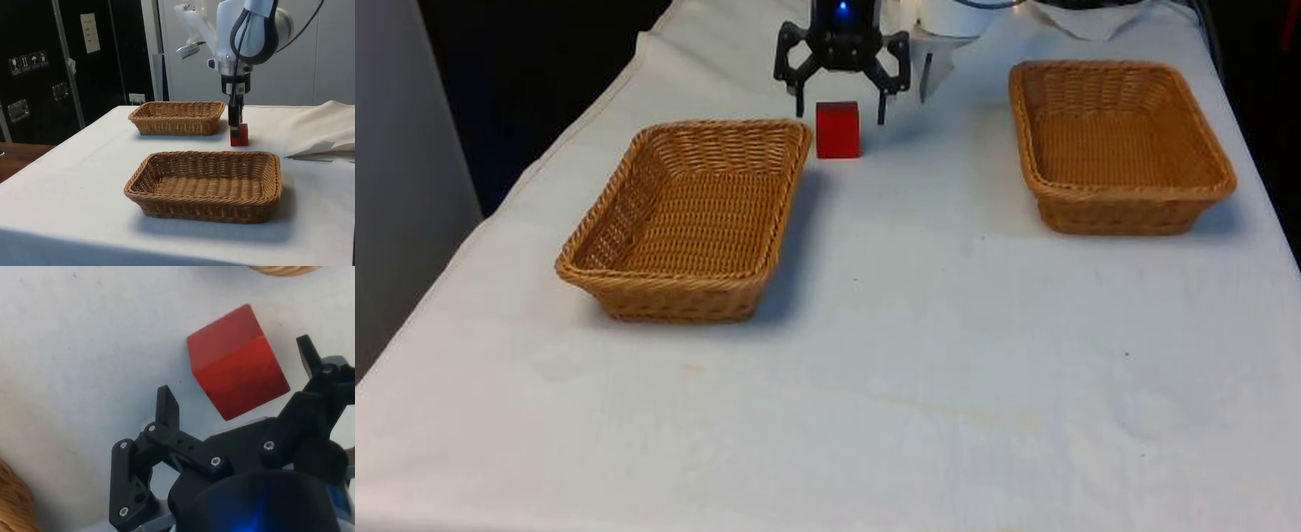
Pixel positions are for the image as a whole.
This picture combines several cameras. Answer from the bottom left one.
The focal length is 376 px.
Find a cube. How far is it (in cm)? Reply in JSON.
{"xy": [236, 361], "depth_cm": 23.2}
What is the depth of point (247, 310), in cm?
25.4
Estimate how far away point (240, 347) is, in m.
0.227
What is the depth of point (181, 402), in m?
0.310
